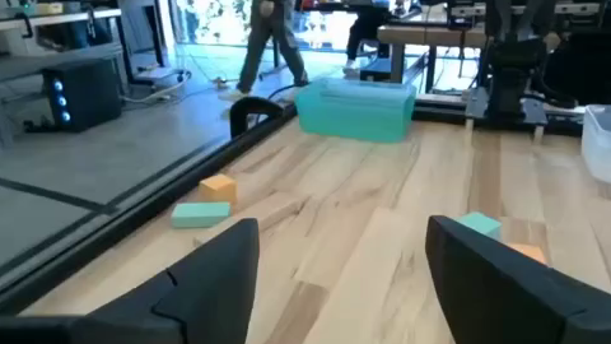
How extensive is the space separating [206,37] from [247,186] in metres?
4.57

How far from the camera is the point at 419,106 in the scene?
0.78m

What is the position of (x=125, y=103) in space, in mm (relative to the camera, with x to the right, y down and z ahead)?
(-1714, -648, 3891)

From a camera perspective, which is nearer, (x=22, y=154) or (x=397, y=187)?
(x=397, y=187)

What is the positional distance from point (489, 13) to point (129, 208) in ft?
1.67

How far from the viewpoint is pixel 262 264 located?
0.39m

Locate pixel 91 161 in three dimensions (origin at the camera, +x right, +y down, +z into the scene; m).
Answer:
(-1.447, -0.073, 2.761)

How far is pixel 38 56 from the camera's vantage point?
3.00 meters

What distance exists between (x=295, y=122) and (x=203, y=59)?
432.9 centimetres

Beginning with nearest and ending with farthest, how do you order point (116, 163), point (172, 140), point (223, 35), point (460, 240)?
point (460, 240)
point (116, 163)
point (172, 140)
point (223, 35)

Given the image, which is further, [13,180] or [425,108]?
[13,180]

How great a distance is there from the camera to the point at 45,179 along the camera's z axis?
253.1 centimetres

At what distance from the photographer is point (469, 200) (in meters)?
0.48

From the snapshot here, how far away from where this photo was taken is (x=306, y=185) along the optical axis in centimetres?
52.9

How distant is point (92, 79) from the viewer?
3.22 m

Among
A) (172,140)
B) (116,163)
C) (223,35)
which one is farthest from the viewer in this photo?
(223,35)

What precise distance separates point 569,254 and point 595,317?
1.306ft

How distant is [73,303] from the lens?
0.34m

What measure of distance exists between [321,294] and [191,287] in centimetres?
29.5

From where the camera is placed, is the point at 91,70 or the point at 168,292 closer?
the point at 168,292

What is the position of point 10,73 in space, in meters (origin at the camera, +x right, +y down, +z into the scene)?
(-2.044, -0.684, 2.810)

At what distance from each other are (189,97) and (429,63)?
2420mm

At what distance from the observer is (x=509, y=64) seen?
65.6 centimetres
